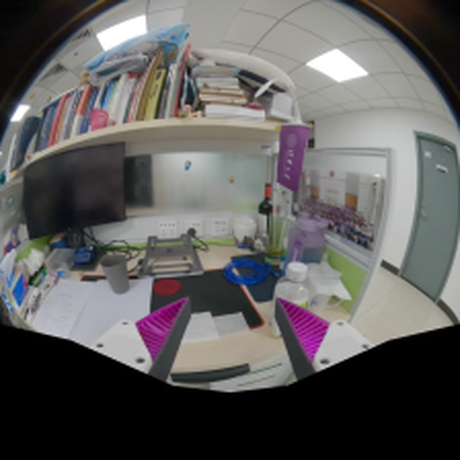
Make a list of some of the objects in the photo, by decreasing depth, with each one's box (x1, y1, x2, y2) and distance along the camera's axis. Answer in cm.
1. dark wine bottle: [257, 183, 273, 236], 75.8 cm
2. blue cable coil: [224, 259, 279, 285], 61.2 cm
3. red round coaster: [154, 279, 181, 296], 50.7 cm
4. black desk mat: [232, 253, 279, 302], 50.3 cm
5. black desk mat: [82, 269, 263, 329], 49.7 cm
6. gray cup: [101, 255, 129, 294], 45.3 cm
7. purple pennant flag: [277, 125, 310, 193], 44.8 cm
8. book: [144, 68, 166, 119], 40.6 cm
9. white paper sheet: [214, 312, 248, 337], 38.6 cm
10. white paper sheet: [183, 312, 220, 343], 36.5 cm
11. white paper sheet: [70, 279, 152, 347], 35.8 cm
12. clear plastic bottle: [269, 263, 308, 337], 29.2 cm

